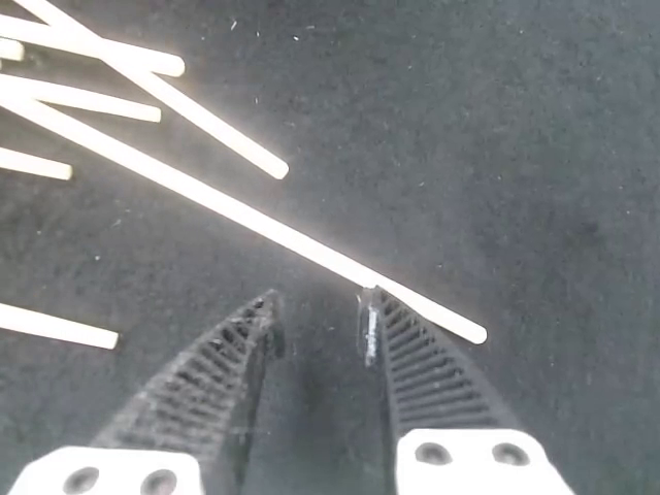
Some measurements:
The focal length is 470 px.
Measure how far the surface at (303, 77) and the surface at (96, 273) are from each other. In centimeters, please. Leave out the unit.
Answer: 9.3
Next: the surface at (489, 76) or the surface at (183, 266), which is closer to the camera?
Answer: surface at (183, 266)
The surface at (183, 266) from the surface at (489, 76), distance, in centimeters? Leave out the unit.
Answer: 12.9
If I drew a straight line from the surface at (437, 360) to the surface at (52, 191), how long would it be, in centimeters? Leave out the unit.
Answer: 12.2
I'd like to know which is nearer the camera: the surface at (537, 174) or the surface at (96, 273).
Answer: surface at (96, 273)
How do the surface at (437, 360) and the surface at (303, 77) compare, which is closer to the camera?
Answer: surface at (437, 360)
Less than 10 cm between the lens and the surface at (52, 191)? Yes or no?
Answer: no
